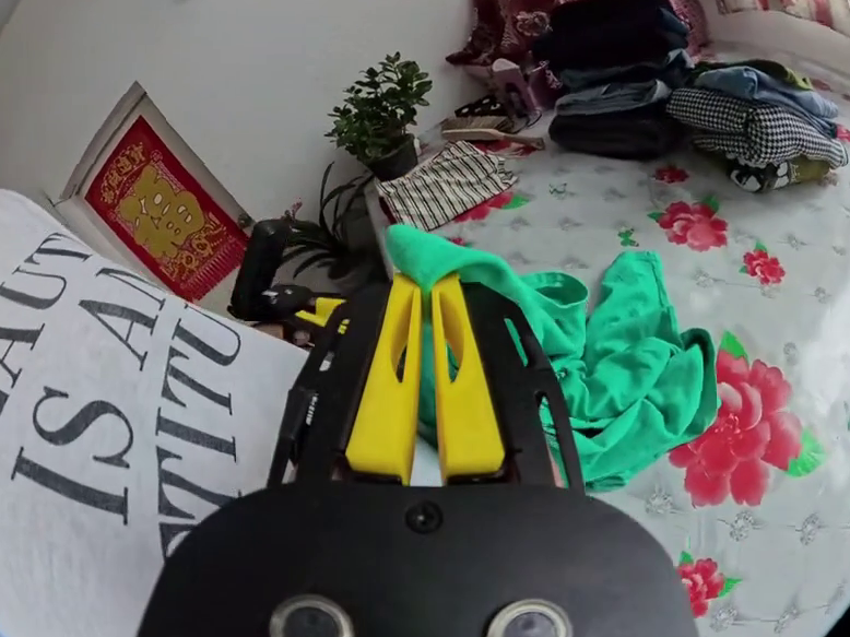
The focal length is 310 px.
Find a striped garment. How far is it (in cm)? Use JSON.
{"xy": [456, 179], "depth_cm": 82.9}
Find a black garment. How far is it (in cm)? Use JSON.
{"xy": [646, 132], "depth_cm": 55.2}
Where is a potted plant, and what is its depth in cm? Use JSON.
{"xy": [376, 114], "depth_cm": 95.6}
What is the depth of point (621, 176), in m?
0.60
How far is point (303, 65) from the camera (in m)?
1.13
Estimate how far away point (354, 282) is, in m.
1.41
